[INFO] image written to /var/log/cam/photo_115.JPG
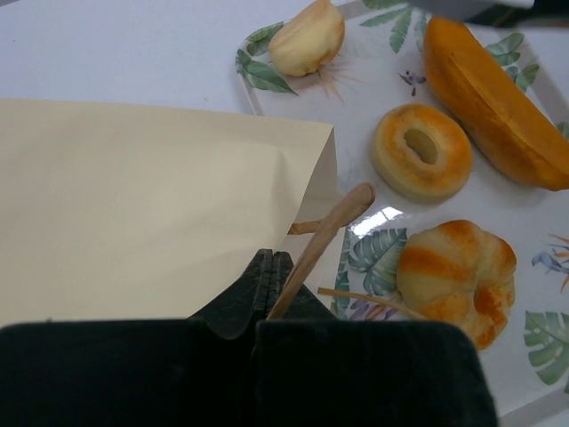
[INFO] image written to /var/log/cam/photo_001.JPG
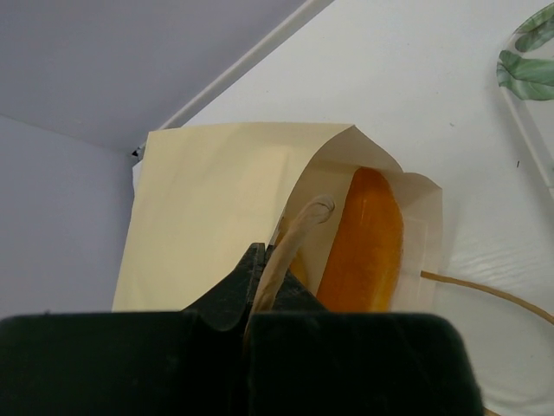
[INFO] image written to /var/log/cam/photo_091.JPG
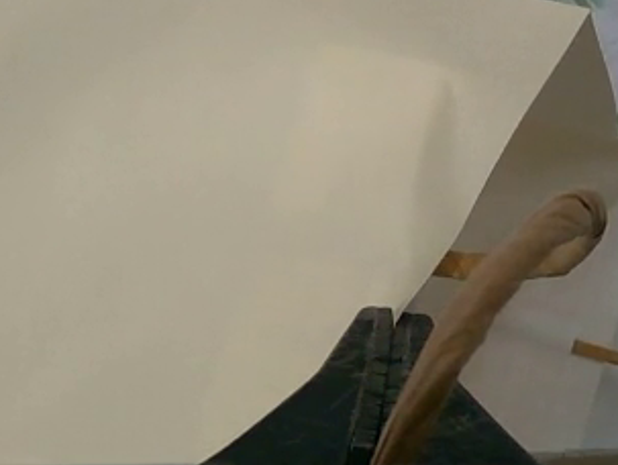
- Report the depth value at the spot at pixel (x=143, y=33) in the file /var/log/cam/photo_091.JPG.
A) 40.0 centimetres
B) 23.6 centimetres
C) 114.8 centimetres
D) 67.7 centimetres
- B) 23.6 centimetres
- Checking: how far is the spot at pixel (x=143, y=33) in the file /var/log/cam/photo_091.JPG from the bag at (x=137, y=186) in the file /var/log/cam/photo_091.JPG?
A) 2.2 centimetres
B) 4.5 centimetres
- B) 4.5 centimetres
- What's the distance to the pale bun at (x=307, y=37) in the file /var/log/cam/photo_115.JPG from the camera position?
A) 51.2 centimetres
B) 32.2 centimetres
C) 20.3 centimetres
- B) 32.2 centimetres
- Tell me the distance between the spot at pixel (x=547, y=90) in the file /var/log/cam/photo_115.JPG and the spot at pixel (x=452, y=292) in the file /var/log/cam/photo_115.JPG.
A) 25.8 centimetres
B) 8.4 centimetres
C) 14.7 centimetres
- A) 25.8 centimetres
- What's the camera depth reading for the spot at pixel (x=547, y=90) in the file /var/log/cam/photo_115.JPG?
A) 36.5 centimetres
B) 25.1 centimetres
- A) 36.5 centimetres
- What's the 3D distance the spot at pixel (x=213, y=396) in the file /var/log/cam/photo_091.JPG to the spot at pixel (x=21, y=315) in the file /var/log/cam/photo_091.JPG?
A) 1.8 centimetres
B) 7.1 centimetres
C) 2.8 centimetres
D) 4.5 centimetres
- B) 7.1 centimetres
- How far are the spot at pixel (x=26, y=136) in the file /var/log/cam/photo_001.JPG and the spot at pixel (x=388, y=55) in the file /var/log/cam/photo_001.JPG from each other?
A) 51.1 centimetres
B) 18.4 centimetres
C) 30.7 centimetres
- A) 51.1 centimetres
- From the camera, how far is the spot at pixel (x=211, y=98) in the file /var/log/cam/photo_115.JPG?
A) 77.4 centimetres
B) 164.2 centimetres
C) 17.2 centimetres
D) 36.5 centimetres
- D) 36.5 centimetres
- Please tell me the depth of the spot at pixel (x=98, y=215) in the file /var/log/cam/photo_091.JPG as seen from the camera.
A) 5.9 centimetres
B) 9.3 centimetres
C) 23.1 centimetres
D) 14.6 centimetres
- C) 23.1 centimetres
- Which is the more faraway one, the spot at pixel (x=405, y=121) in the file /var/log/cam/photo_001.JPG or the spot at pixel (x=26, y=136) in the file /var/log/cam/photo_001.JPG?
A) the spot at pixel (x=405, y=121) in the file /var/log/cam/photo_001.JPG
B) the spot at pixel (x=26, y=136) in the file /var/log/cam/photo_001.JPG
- B) the spot at pixel (x=26, y=136) in the file /var/log/cam/photo_001.JPG
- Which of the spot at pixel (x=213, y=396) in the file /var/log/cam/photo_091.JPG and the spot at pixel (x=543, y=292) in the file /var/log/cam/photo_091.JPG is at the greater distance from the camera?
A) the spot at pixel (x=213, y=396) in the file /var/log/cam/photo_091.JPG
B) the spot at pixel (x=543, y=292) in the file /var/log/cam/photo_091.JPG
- B) the spot at pixel (x=543, y=292) in the file /var/log/cam/photo_091.JPG
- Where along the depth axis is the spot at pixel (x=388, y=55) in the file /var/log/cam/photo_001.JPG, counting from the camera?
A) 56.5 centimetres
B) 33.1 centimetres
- B) 33.1 centimetres
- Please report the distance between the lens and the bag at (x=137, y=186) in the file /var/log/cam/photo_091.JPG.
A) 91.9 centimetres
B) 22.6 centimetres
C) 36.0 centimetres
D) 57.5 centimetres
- B) 22.6 centimetres
